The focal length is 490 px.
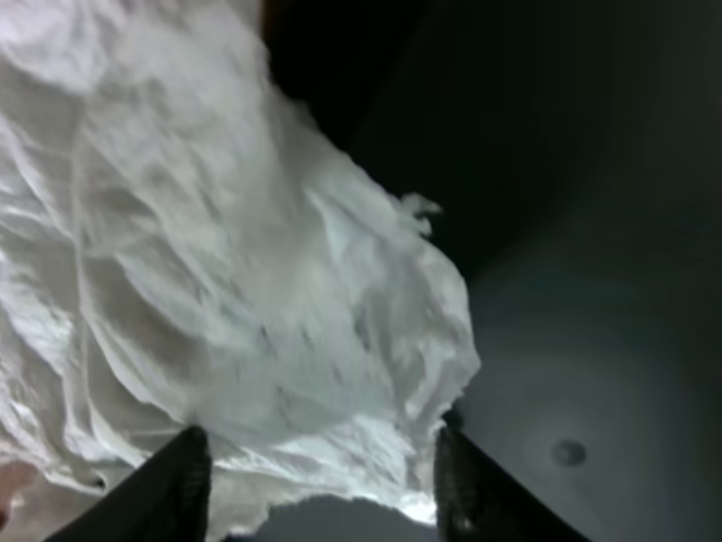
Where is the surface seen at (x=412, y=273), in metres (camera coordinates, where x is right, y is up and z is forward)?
(0.010, 0.000, 0.102)

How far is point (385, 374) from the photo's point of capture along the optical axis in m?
0.106

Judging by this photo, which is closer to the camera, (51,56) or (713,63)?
(713,63)

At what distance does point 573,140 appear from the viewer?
0.092 meters

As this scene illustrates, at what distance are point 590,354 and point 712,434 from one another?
0.031m

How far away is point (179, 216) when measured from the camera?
0.340 ft

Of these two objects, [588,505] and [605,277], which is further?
[588,505]

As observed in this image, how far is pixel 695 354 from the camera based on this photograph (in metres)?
0.103

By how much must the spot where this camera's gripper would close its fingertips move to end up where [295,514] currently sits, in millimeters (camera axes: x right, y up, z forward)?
(-13, -41, 56)

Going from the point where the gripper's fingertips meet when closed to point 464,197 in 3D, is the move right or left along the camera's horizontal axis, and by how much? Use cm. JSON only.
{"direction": "right", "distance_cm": 2.8}

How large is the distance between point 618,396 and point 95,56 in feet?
0.445

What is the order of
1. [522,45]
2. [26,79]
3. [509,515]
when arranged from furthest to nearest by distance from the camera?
1. [26,79]
2. [522,45]
3. [509,515]

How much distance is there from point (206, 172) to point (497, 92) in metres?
0.060

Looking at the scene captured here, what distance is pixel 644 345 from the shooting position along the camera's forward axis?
0.104m

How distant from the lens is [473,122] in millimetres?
94

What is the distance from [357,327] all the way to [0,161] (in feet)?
0.338

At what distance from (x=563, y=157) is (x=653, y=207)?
19mm

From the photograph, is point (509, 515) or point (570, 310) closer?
point (509, 515)

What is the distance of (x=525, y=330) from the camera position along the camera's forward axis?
4.26 inches

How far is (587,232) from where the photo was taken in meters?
0.098

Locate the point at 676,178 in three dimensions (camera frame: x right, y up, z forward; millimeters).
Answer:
(56, 17, 91)

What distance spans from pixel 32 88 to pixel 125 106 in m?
0.029

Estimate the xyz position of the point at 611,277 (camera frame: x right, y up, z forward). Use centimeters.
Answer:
(4.9, -0.1, 10.1)

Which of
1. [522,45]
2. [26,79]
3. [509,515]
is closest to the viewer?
[509,515]

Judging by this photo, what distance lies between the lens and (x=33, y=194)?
12.1 centimetres

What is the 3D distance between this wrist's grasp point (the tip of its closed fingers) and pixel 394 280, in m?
0.037

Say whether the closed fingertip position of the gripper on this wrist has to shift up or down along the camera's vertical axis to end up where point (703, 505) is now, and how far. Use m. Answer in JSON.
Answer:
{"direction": "down", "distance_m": 0.019}
